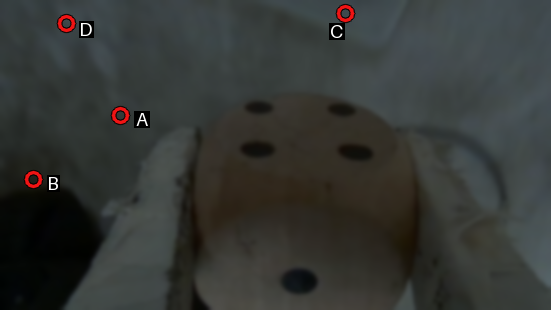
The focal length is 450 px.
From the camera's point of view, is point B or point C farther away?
point B

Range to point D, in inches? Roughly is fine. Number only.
18

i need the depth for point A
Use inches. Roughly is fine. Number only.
20

